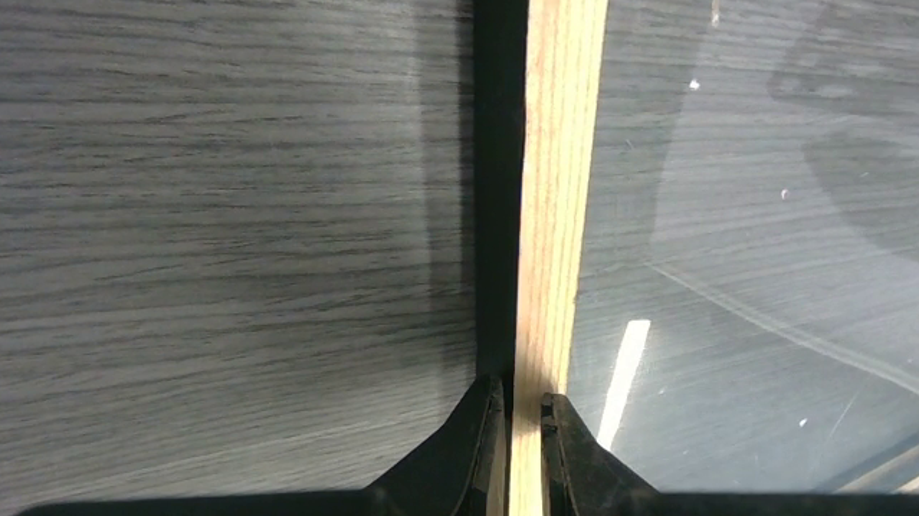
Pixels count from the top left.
forward reach from fingertips to the wood strip at (567, 16) ... 3.4 centimeters
sideways offset of the wood strip at (567, 16) from fingertips ... 0.8 centimeters right
